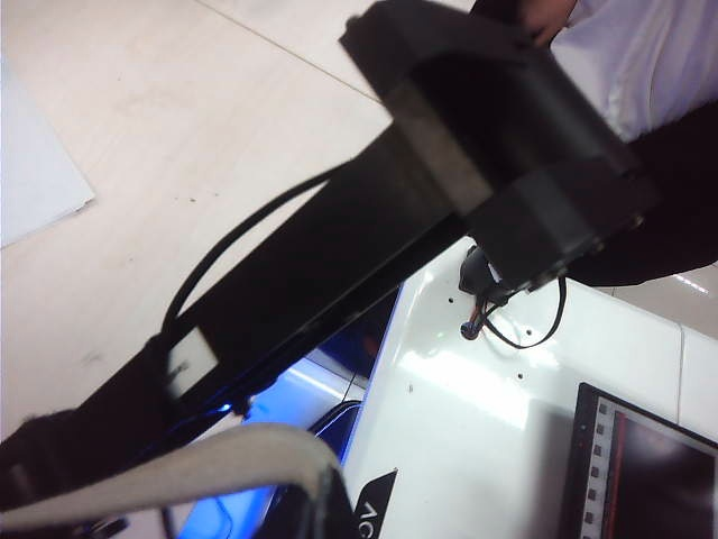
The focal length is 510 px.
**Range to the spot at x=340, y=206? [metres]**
About 0.170 m

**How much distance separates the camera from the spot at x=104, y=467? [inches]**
About 8.3 in

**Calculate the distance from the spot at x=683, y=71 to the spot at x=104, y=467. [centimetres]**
About 95.5 cm

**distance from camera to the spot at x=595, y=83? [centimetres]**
About 90.2 cm

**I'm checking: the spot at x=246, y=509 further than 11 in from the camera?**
Yes

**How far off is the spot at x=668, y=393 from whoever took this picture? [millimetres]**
About 574 mm

